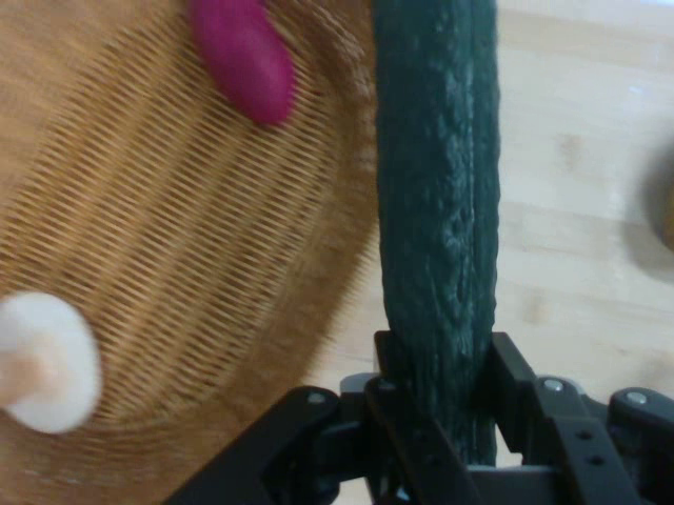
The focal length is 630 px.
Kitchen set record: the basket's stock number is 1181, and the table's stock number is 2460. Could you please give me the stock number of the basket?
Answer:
It is 1181.
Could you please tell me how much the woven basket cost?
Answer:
I'm sorry, but the photo doesn't show what the basket cost.
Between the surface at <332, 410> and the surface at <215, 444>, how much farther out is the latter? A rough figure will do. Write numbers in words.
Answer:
two hundred thirty-six millimetres
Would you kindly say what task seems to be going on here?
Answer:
A gripper seems to be moving a held item near a basket, perhaps to put it in or after taking it out.
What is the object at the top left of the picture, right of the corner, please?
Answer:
A purple, eggplant-like item.
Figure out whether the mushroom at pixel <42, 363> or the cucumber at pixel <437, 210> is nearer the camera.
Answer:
the cucumber
